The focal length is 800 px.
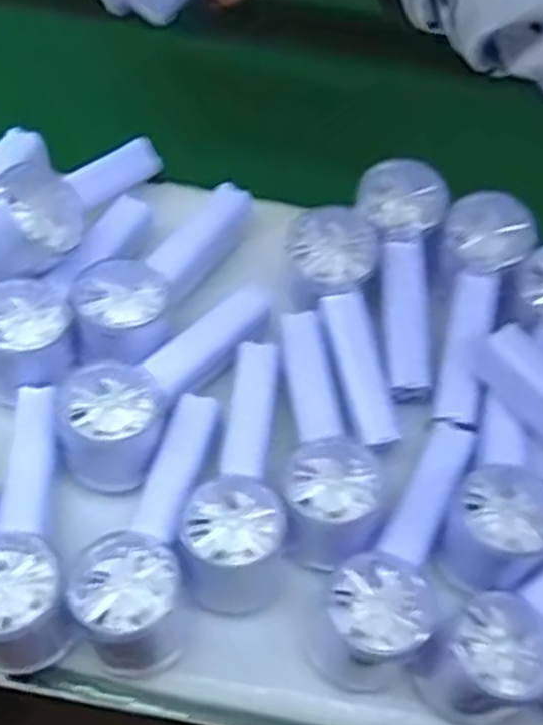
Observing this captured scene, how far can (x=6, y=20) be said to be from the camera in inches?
26.37

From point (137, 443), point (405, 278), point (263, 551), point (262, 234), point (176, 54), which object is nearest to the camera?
point (263, 551)

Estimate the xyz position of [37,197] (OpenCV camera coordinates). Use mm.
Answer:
(-135, -95, 473)

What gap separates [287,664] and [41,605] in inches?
5.25

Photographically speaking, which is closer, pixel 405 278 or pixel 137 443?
pixel 137 443

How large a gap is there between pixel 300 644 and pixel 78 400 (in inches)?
7.12

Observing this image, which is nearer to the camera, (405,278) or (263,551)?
(263,551)

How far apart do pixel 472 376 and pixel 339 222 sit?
124mm

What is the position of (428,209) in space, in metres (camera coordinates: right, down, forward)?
(0.098, -0.096, 0.505)

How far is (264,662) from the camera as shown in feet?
1.389

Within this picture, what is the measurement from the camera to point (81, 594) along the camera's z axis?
1.279 feet

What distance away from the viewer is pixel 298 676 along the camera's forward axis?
42.1 centimetres

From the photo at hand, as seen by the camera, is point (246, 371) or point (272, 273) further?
point (272, 273)

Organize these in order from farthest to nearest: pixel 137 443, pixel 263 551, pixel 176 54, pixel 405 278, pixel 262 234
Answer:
pixel 176 54 → pixel 262 234 → pixel 405 278 → pixel 137 443 → pixel 263 551

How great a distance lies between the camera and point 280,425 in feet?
1.509

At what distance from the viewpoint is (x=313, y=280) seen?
48.8cm

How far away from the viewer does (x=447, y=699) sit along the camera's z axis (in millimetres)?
412

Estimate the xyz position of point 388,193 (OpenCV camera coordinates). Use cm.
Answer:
(7.4, -10.6, 50.7)

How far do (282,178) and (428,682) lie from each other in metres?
0.422

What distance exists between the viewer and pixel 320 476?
0.425 meters

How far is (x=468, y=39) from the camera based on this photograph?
320mm

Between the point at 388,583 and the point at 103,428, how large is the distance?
0.175 metres

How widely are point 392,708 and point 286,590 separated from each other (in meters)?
0.084
